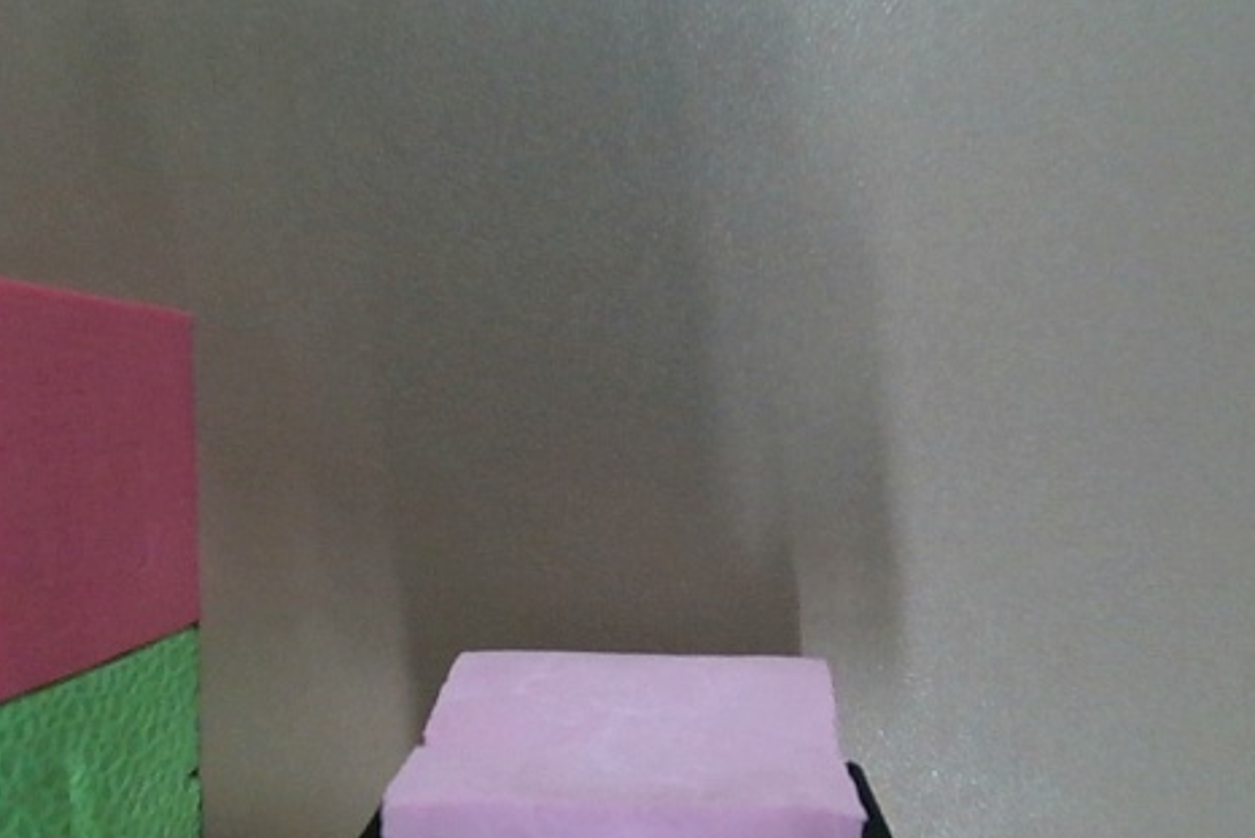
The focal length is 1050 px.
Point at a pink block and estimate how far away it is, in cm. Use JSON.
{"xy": [12, 419], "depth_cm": 14.6}
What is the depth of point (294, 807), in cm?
19.8
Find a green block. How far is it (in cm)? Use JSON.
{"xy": [36, 815], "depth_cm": 15.1}
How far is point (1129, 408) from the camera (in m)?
0.194
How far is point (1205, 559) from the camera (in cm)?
19.4
